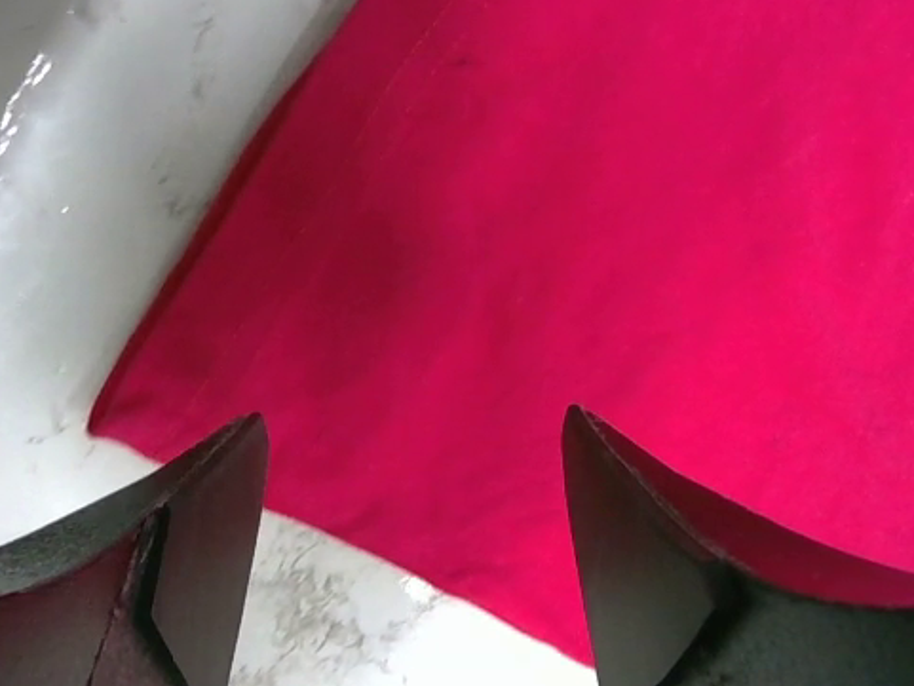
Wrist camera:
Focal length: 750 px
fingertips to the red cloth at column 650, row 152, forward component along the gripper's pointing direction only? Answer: Roughly 0.072 m.
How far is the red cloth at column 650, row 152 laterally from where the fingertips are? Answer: Roughly 0.059 m to the right.
